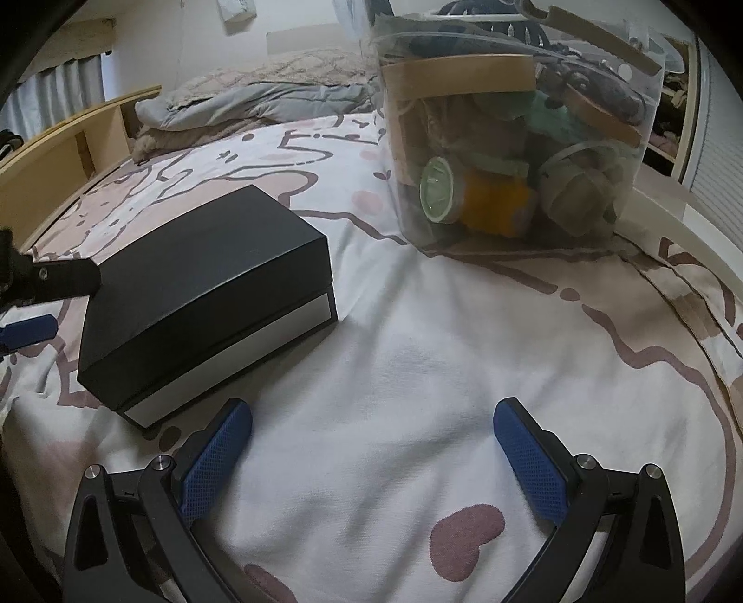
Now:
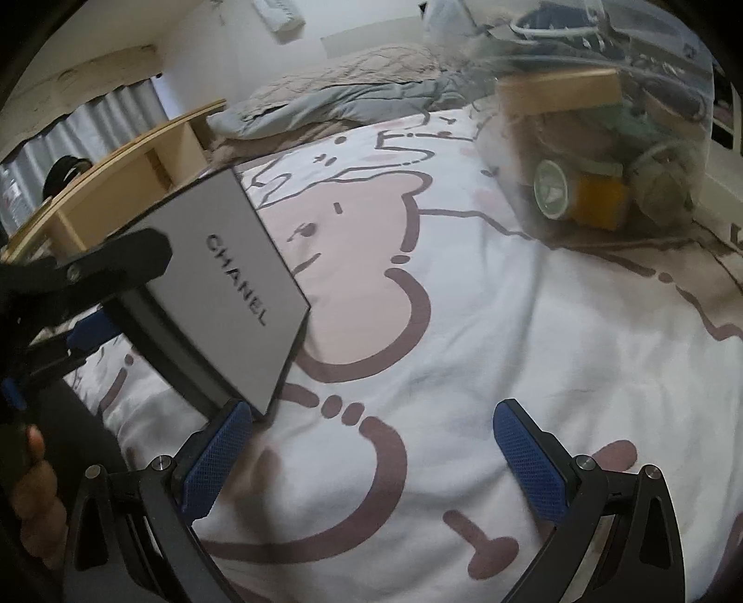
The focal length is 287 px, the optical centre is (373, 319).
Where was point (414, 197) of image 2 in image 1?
[291, 197]
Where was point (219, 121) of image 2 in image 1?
[145, 109]
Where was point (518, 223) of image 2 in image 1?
[398, 227]
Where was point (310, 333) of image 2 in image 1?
hidden
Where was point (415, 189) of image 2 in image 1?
[296, 188]
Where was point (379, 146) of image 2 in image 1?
[282, 146]
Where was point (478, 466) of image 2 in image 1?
[273, 518]
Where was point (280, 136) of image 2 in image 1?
[199, 129]
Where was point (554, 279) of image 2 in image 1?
[420, 293]
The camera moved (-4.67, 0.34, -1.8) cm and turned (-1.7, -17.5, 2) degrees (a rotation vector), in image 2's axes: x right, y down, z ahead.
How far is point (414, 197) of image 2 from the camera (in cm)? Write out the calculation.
In image 1: (291, 197)
Lens distortion: too large to triangulate
Depth ≈ 26.9 cm
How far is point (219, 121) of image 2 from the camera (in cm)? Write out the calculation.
In image 1: (145, 109)
Lens distortion: too large to triangulate
Depth ≈ 69.4 cm
